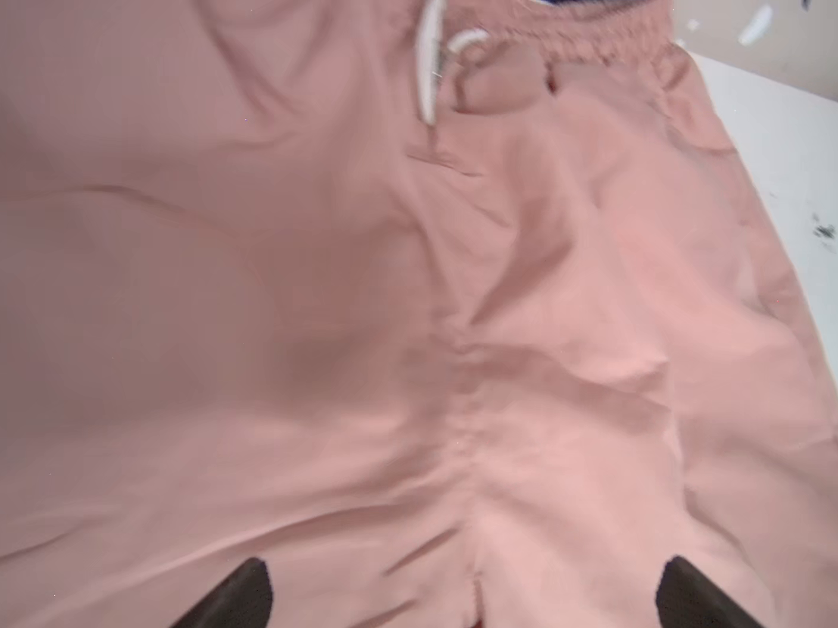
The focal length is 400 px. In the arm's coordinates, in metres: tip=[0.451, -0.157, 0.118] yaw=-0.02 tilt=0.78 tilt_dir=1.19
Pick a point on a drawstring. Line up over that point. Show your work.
Drawstring: pixel (430, 61)
Where the gripper would land: (384, 519)
Offset right in the image ≈ 0.018 m
Offset up in the image ≈ 0.251 m
Image right, in the arm's axes = (cos(yaw), sin(yaw)) = (cos(-0.02), sin(-0.02)) = (1.000, -0.020)
Image up, in the arm's axes = (-sin(yaw), cos(yaw)) = (0.020, 1.000)
Move = offset right × image right + offset up × image up = 0.018 × (1.000, -0.020) + 0.251 × (0.020, 1.000) = (0.023, 0.251) m
Target = tip + move = (0.451, -0.157) + (0.023, 0.251) = (0.474, 0.094) m
Length of the move = √(0.023² + 0.251²) = 0.252 m
Lined up before the move (within 0.02 m)? 0.252 ≥ 0.02, so no
